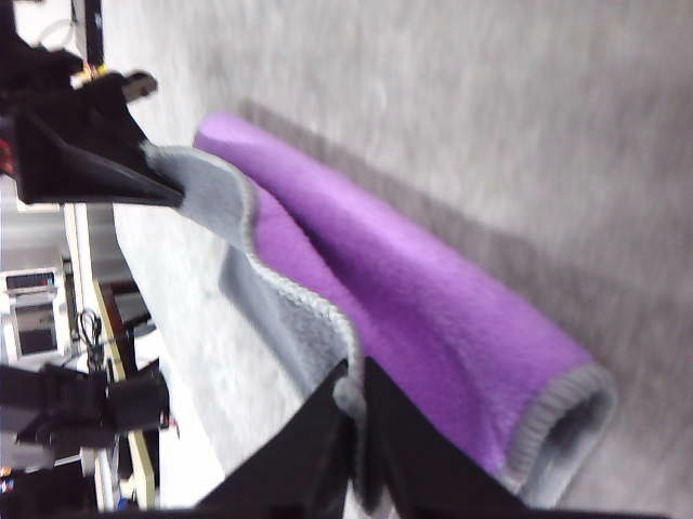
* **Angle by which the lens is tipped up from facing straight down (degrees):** 59
